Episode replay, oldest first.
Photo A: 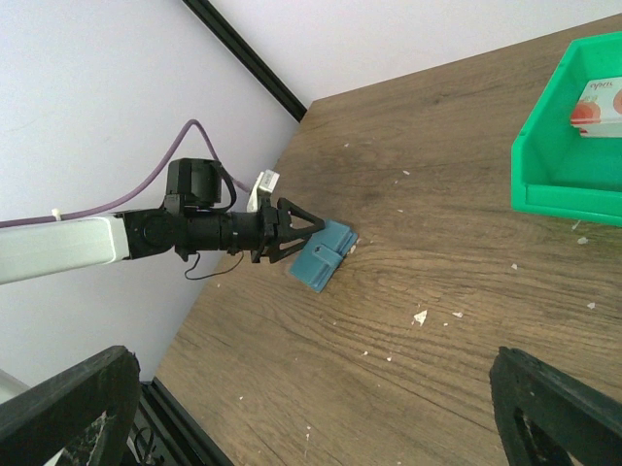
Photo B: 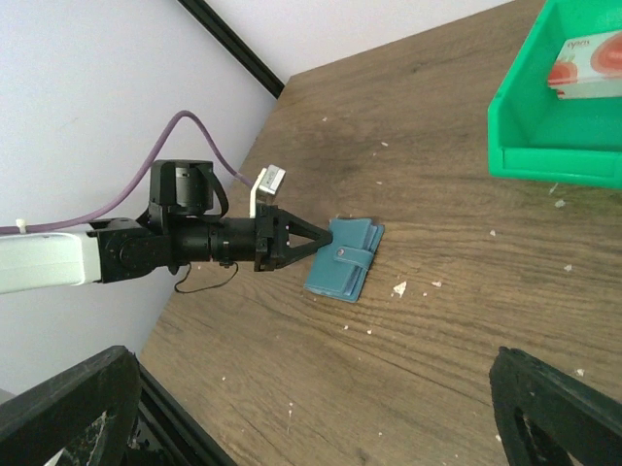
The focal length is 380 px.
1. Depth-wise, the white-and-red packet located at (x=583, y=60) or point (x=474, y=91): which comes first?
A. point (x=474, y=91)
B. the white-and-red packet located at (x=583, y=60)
B
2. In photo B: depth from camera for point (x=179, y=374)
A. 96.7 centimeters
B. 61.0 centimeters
B
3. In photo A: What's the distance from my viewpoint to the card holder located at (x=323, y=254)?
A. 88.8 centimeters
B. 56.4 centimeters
B
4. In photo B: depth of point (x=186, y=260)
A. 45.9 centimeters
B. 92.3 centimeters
A
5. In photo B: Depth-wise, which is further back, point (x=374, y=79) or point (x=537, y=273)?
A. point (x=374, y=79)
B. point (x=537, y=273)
A
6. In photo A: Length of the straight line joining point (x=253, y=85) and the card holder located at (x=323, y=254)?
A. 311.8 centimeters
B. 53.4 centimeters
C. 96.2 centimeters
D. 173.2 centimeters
B
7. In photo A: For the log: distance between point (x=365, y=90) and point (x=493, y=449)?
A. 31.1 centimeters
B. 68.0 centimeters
B
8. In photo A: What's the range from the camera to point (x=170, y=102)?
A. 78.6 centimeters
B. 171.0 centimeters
A
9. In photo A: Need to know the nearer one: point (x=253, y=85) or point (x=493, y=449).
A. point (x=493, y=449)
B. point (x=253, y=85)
A
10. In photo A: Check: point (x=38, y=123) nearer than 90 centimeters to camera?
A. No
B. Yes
B
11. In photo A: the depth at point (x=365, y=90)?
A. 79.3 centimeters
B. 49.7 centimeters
A
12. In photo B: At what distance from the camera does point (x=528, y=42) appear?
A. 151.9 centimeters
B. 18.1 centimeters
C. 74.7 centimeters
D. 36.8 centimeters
D
